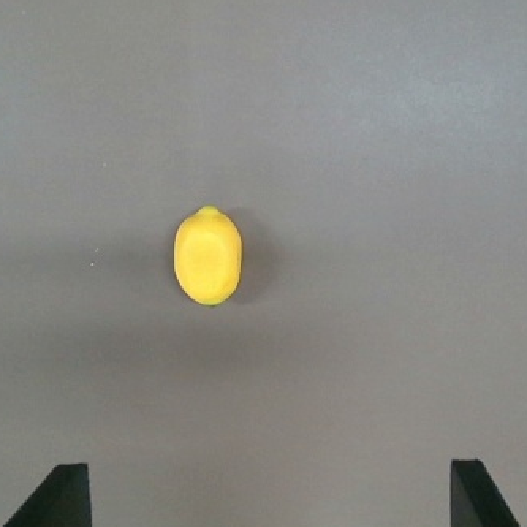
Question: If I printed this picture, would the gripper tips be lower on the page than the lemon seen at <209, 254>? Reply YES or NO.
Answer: YES.

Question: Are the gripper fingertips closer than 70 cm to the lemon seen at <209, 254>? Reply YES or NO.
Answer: YES.

